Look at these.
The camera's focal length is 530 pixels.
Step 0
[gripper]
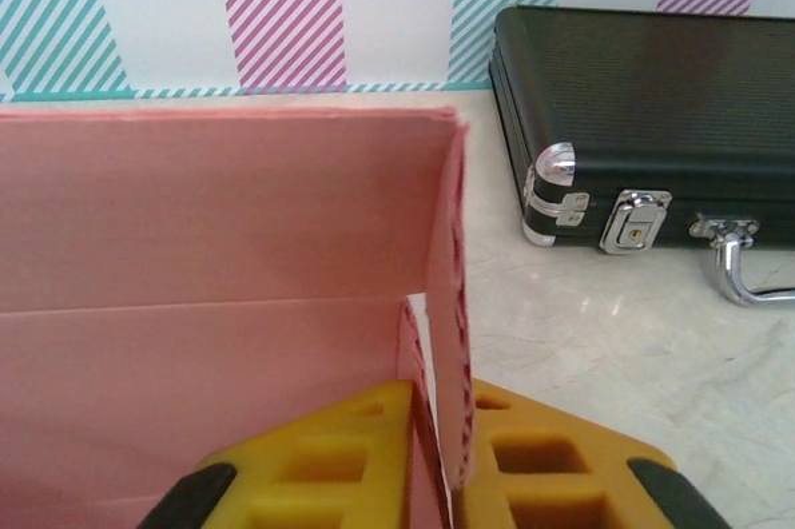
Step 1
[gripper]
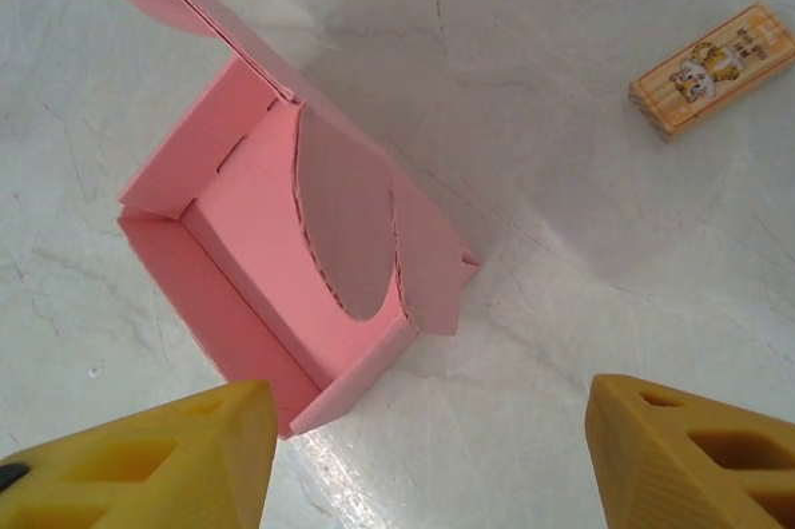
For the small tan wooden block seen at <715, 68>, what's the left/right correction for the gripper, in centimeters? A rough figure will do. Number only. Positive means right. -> 12
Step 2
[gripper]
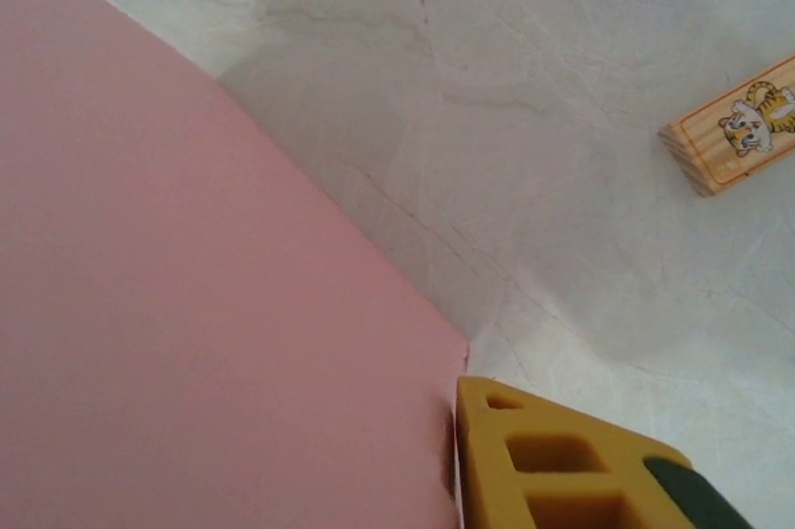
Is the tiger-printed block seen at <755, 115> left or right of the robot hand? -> right
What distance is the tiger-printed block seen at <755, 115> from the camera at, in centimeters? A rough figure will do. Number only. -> 18
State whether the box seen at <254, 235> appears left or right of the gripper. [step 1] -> left
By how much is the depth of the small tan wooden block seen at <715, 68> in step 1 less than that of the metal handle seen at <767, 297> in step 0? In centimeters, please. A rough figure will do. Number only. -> 5
